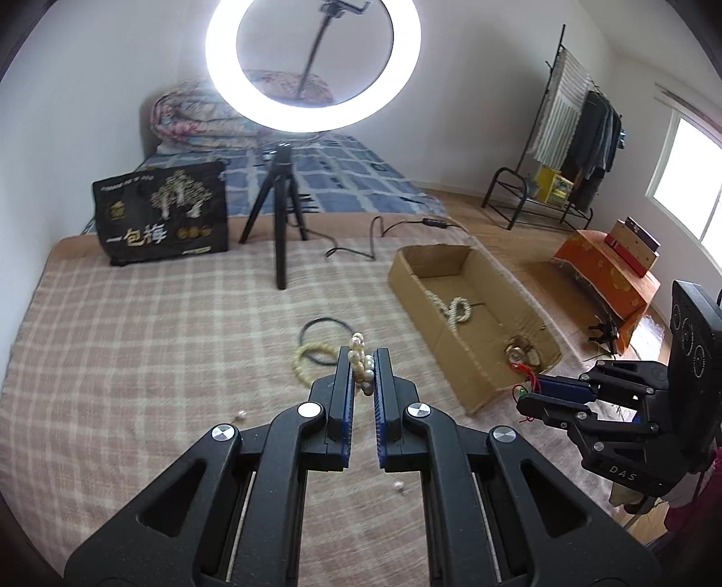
the point at (159,461) / the point at (244,464) distance (mm) ... 220
depth at the point at (372,336) (mm) ... 359
nearer to lens (the clothes rack near (573,149) / the box near (406,280)) ... box
camera depth of the point at (244,464) (mm) ... 66
range to the point at (203,295) (mm) ... 344
the point at (159,461) observed depth (mm) ... 171
the point at (597,234) observed depth (mm) ... 1418
